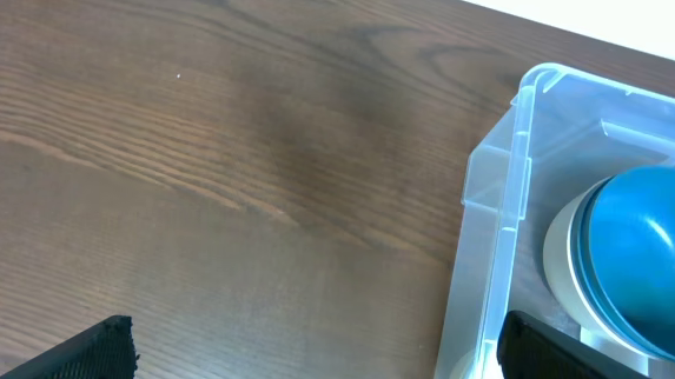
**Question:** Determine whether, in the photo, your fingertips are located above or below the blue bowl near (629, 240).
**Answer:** below

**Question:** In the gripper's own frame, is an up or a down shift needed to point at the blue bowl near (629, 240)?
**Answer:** down

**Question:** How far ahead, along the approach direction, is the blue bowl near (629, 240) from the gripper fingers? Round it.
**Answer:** 25cm

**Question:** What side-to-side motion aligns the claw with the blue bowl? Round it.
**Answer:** right 32cm

